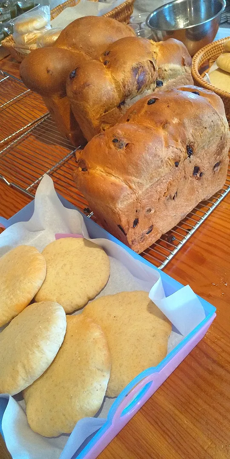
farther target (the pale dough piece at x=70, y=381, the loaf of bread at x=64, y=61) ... The loaf of bread.
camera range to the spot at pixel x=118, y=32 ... 0.637 metres.
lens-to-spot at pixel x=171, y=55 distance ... 0.600 metres.
